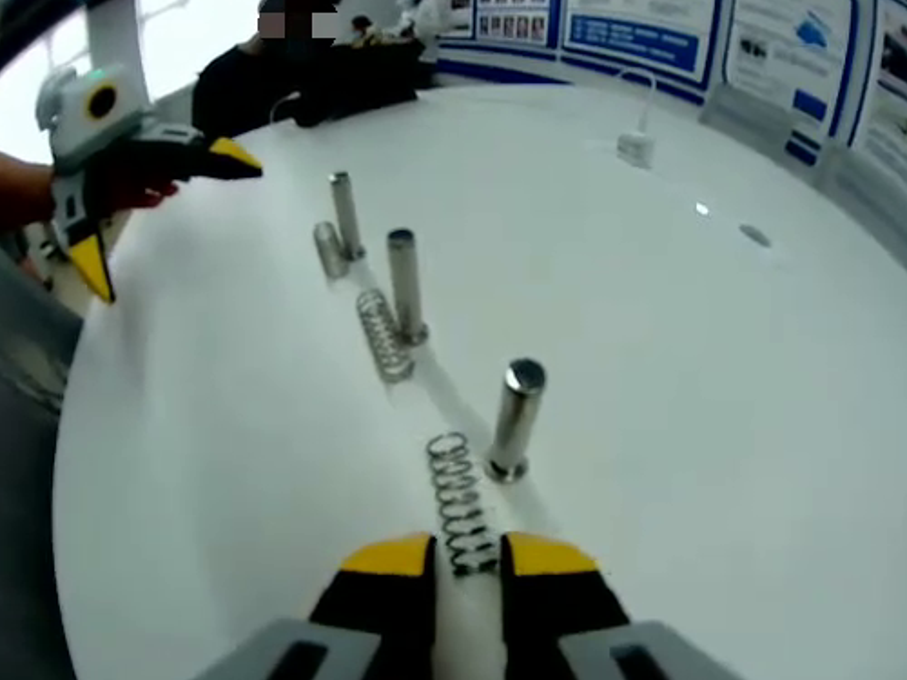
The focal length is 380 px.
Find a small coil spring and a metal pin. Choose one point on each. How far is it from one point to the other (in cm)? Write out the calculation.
Small coil spring: at (470, 543), depth ≈ 12.3 cm
Metal pin: at (401, 242), depth ≈ 14.4 cm
Difference in the image plane ≈ 11.4 cm
Depth difference = 14.4 - 12.3 = 2.1 cm
Straight-line distance = √(difference in the image plane² + depth difference²) = √(11.4² + 2.1²) = 11.6 cm
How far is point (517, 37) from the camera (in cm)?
233.1
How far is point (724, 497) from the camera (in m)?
0.130
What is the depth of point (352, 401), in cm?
16.2
